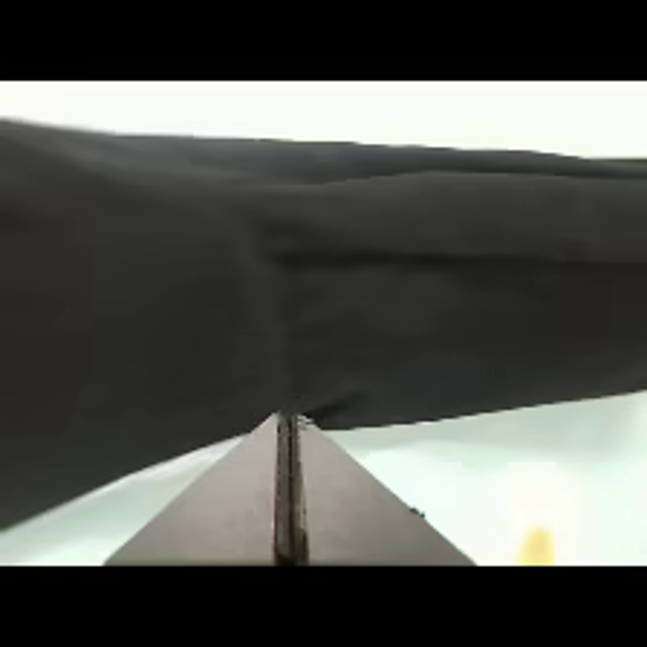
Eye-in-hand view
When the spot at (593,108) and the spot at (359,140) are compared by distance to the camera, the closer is the spot at (359,140).
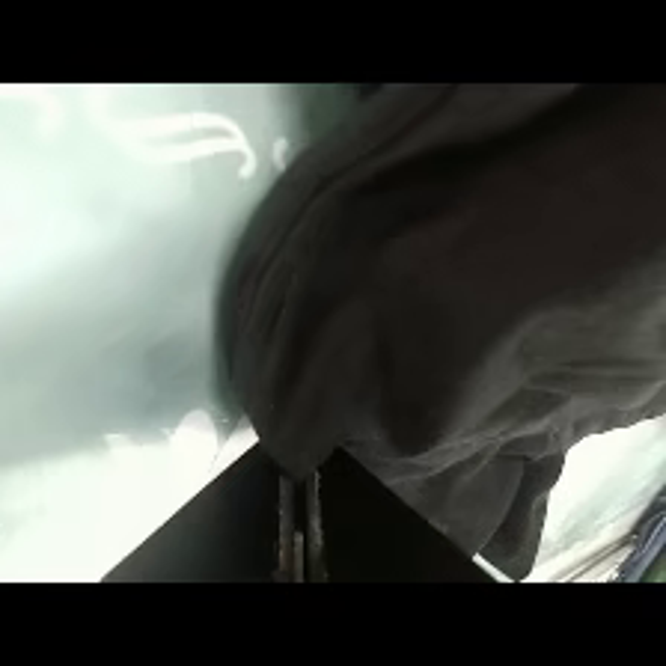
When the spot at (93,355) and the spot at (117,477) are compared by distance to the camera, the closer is the spot at (93,355).
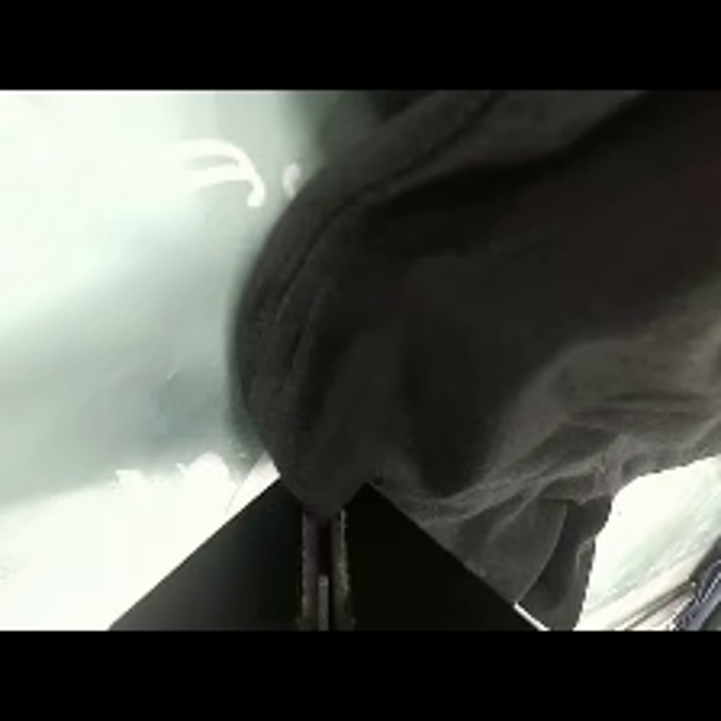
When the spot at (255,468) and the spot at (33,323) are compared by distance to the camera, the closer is the spot at (33,323).
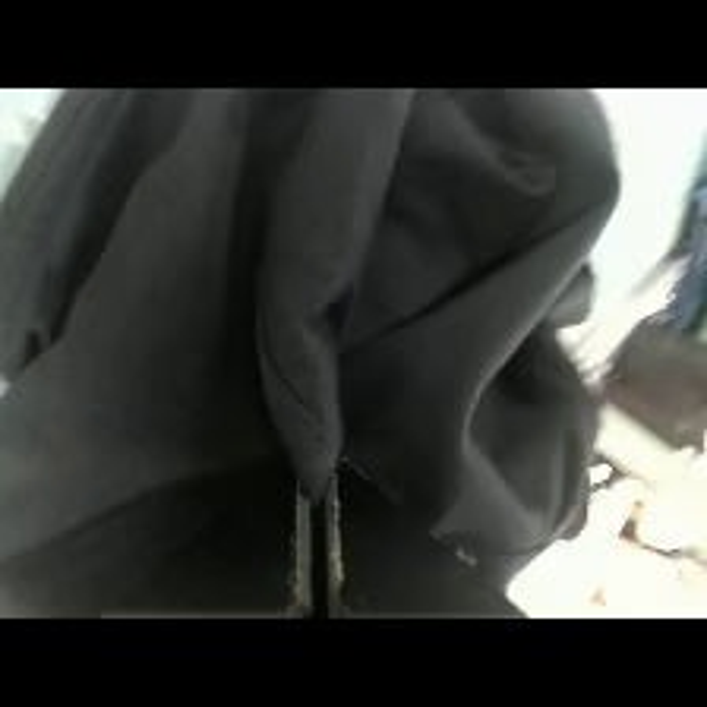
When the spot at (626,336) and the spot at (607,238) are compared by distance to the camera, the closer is the spot at (607,238).
